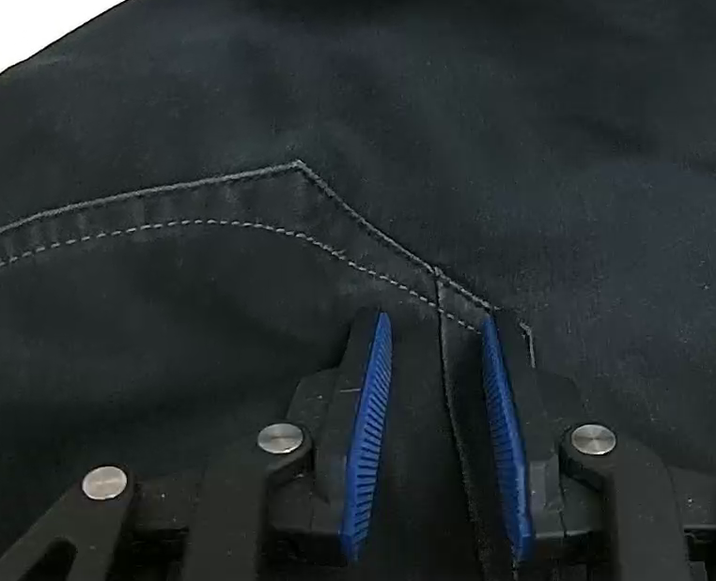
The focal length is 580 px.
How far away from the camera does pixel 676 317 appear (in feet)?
0.404

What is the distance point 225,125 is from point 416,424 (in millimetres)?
75

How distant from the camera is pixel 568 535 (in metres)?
0.068

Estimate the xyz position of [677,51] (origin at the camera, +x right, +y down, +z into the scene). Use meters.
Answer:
(0.088, -0.064, 0.133)

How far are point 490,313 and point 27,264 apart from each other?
0.101m

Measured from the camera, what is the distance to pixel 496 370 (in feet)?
0.327

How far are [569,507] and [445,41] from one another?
0.355ft

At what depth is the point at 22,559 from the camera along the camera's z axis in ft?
0.199

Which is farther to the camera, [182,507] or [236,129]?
[236,129]

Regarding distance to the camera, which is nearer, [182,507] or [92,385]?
[182,507]

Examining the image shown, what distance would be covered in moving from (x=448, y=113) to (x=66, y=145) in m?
0.090

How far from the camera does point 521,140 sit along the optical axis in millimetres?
129

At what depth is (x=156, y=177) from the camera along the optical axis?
118 millimetres

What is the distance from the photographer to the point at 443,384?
0.119 meters

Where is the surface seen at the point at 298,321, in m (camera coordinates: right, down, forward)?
(-0.012, 0.006, 0.118)

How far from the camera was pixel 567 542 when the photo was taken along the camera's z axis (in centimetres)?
6.9

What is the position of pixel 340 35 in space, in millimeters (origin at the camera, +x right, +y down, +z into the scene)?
(-5, -60, 128)

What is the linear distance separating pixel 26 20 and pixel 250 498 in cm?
16.1

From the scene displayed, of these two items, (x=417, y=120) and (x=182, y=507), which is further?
(x=417, y=120)

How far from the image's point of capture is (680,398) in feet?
0.399

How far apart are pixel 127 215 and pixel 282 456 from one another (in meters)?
0.065
